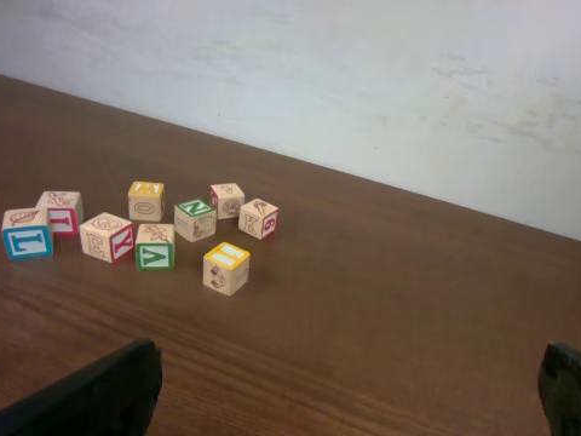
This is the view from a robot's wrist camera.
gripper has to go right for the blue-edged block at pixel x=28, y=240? No.
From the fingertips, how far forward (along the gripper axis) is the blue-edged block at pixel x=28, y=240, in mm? 215 millimetres.
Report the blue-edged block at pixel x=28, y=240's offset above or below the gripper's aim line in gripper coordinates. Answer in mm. 83 millimetres down.
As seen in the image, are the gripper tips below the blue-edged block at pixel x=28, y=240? Yes.
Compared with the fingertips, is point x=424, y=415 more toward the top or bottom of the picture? Bottom.
